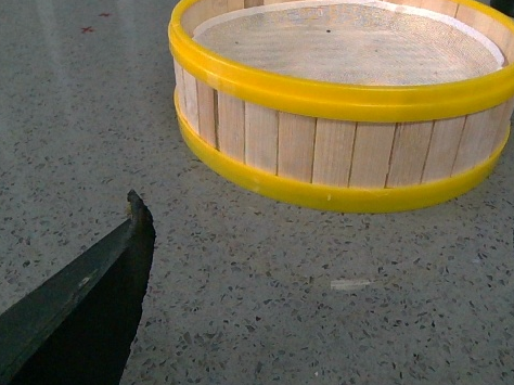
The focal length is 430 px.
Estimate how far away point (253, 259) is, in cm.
18.5
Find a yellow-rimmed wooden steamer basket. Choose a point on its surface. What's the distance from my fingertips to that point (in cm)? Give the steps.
Where the fingertips would meet: pixel (329, 227), depth: about 10.2 cm
Yellow-rimmed wooden steamer basket: pixel (324, 145), depth: about 19.4 cm
Forward = object depth - fingertip depth = 19.4 - 10.2 = 9.2 cm
Right of the fingertips: about 0.6 cm
Down from the fingertips: about -1.7 cm
Total distance = sqrt(forward^2 + right^2 + down^2) = sqrt(9.2^2 + 0.6^2 + (-1.7)^2) = 9.4 cm
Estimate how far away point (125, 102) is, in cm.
29.6
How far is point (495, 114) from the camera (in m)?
0.21
